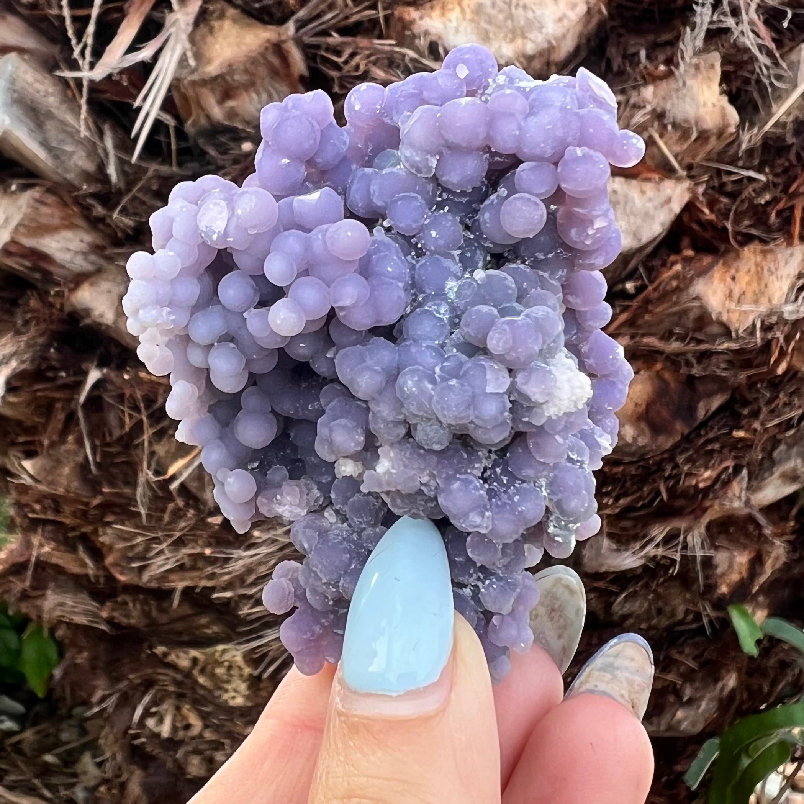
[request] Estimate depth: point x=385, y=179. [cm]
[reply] 15.4
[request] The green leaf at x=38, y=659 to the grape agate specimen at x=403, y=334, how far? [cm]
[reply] 15.4
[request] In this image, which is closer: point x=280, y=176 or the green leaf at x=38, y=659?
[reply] point x=280, y=176
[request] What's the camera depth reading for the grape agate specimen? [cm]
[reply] 15.6
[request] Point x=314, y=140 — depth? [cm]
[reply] 15.4
